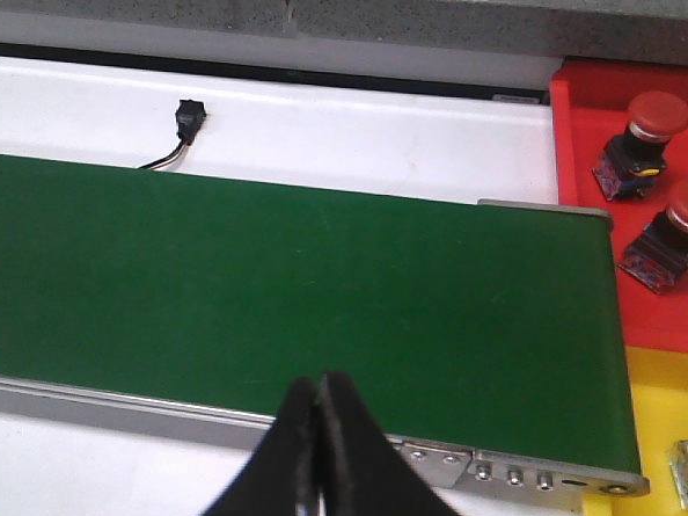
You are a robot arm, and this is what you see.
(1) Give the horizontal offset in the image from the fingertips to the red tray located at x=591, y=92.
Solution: Right by 8.6 inches.
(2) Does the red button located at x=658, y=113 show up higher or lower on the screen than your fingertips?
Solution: Higher.
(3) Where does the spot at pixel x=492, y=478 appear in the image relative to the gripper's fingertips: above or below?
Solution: Below.
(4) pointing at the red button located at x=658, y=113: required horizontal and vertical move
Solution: Right by 8.5 inches, up by 1.3 inches.
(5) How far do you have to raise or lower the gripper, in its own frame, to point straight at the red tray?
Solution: Up by 1.5 inches.
